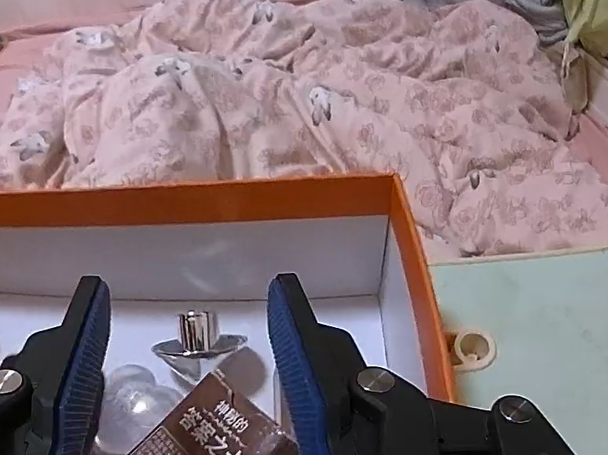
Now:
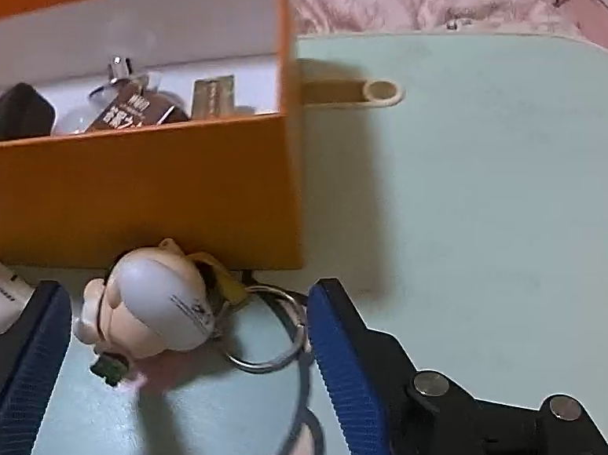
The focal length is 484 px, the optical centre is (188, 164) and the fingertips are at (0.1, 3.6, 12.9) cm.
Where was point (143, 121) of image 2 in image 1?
[242, 452]
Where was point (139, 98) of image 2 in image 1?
[230, 409]
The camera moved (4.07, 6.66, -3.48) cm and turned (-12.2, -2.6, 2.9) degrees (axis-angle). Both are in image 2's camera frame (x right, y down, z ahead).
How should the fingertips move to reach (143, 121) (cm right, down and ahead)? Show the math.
Same point in image 1: (242, 452)
Lens distortion: too large to triangulate
Depth ≈ 16.6 cm
Right of the camera = (x − centre x) × depth / focal length = (143 − 188) × 16.6 / 484 = -1.5 cm
Down from the camera = (y − centre y) × depth / focal length = (121 − 164) × 16.6 / 484 = -1.5 cm
Offset = (right, down, depth) − fingertips = (-1.5, -1.5, 16.6) − (0.1, 3.6, 12.9) = (-1.6, -5.1, 3.7) cm
If I closed now, would that point be between the fingertips? no
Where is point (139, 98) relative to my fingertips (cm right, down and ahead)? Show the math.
Same point in image 1: (230, 409)
Lens distortion: too large to triangulate
Depth ≈ 17.6 cm
Right of the camera = (x − centre x) × depth / focal length = (139 − 188) × 17.6 / 484 = -1.8 cm
Down from the camera = (y − centre y) × depth / focal length = (98 − 164) × 17.6 / 484 = -2.4 cm
Offset = (right, down, depth) − fingertips = (-1.8, -2.4, 17.6) − (0.1, 3.6, 12.9) = (-1.9, -6.0, 4.7) cm
If I closed now, would that point be between the fingertips? no
